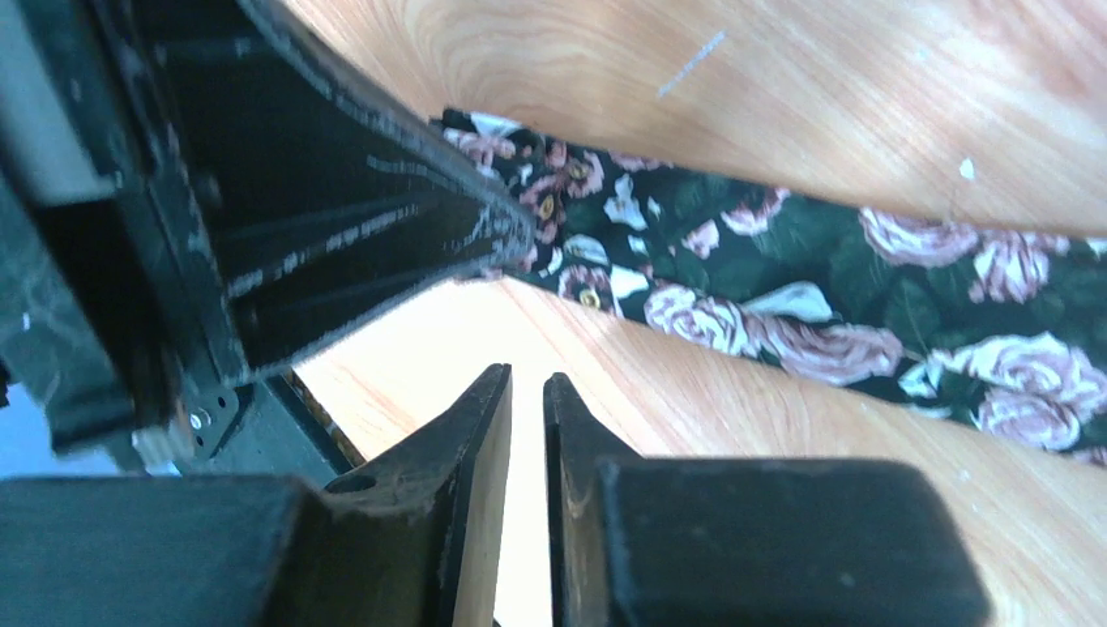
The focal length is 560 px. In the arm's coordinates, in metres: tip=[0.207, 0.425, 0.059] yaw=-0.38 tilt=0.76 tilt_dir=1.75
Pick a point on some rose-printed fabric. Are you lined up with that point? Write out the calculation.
Rose-printed fabric: at (932, 314)
Where the gripper would land if it went straight down: (589, 334)
Gap right in the picture ≈ 0.092 m
Gap up in the picture ≈ 0.021 m
Picture right, in the arm's axes = (cos(yaw), sin(yaw)) = (cos(-0.38), sin(-0.38)) = (0.929, -0.371)
Picture up, in the arm's axes = (-sin(yaw), cos(yaw)) = (0.371, 0.929)
Move = gap right × picture right + gap up × picture up = 0.092 × (0.929, -0.371) + 0.021 × (0.371, 0.929) = (0.093, -0.015) m
Target = tip + move = (0.207, 0.425) + (0.093, -0.015) = (0.300, 0.410) m
Length of the move = √(0.093² + (-0.015)²) = 0.094 m
Lined up (within 0.02 m)? 0.094 ≥ 0.02, so no
